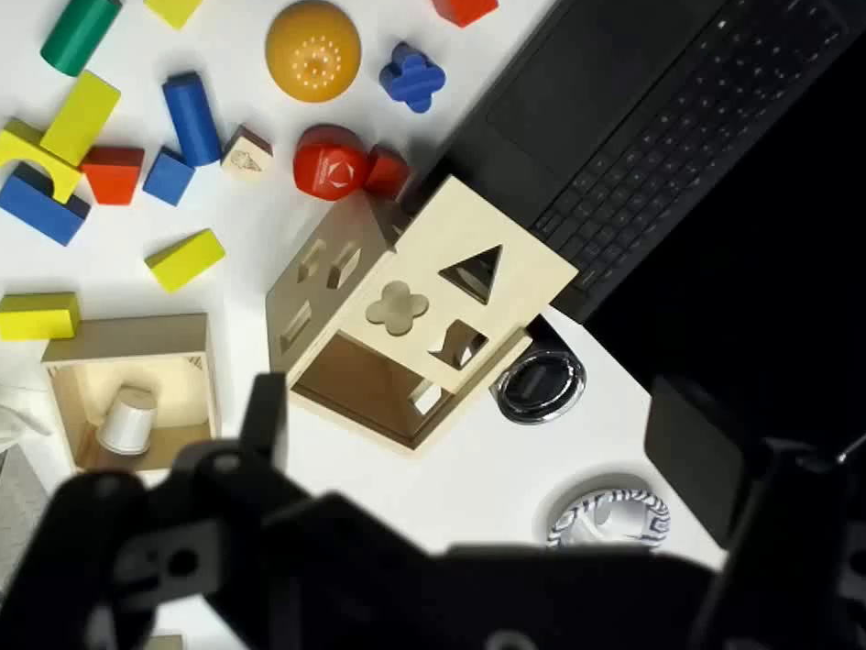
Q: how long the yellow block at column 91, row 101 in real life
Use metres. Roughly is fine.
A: Roughly 0.06 metres.
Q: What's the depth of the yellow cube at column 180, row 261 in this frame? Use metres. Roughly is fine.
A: Roughly 0.56 metres.
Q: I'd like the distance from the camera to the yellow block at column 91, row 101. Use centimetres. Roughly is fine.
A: Roughly 50 centimetres.
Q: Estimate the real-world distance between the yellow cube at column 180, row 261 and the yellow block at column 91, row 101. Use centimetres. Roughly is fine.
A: Roughly 14 centimetres.
